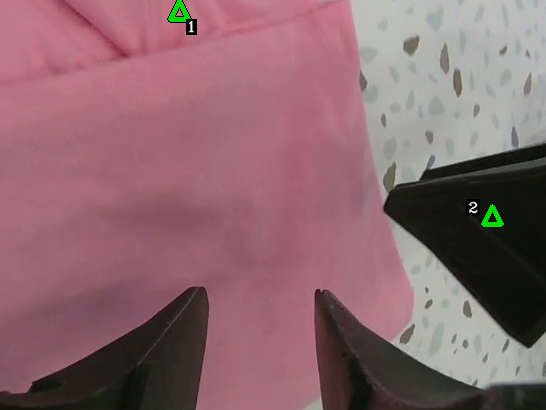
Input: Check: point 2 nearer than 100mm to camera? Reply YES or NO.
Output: NO
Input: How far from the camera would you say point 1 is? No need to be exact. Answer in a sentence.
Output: In this image, the depth of point 1 is roughly 193mm.
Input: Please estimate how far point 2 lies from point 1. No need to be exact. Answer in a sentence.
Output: Measured point to point, point 2 and point 1 are 155mm apart.
